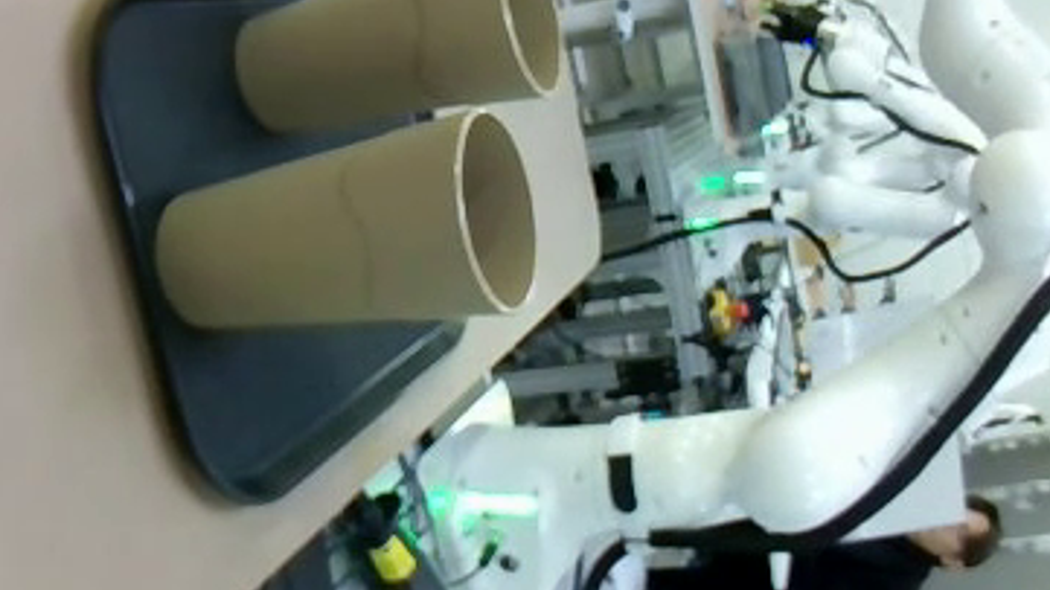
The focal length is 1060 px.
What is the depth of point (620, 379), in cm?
258.2
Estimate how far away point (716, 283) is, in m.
2.341
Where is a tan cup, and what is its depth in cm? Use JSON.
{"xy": [455, 27], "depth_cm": 48.2}
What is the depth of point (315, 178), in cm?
43.2
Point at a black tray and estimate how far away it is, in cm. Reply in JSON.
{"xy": [266, 399], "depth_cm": 53.6}
